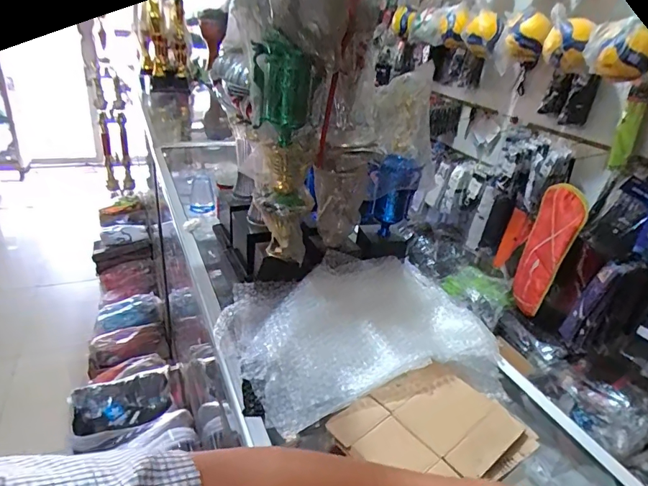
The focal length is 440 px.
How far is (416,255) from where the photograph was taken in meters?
2.845

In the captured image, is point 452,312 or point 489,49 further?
point 489,49

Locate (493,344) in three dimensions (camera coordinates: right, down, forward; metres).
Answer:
(0.270, 0.162, 0.695)

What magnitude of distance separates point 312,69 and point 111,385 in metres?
1.080

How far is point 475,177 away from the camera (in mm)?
2479

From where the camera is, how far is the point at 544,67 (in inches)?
82.05

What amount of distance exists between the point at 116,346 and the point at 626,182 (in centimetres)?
216.6

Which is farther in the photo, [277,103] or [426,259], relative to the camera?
[426,259]

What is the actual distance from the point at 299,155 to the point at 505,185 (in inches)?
70.07

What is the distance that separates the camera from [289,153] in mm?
677

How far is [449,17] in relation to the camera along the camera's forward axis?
7.717 ft

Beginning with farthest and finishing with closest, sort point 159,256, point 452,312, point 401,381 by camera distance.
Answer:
point 159,256 > point 452,312 > point 401,381

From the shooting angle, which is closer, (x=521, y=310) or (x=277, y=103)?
(x=277, y=103)

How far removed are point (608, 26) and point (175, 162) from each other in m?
2.204

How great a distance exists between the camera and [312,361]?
624 millimetres

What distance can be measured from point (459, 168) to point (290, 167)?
206.3 centimetres

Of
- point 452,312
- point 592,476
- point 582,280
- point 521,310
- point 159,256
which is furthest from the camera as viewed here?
point 159,256

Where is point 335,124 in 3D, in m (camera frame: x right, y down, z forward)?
(0.018, -0.190, 0.698)

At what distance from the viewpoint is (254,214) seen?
83.4 cm

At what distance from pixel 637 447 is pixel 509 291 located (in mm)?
831

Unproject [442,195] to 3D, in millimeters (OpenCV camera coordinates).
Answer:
(707, -285, 2600)

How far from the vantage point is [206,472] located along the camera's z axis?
1.042 ft

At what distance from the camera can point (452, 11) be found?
7.667 ft
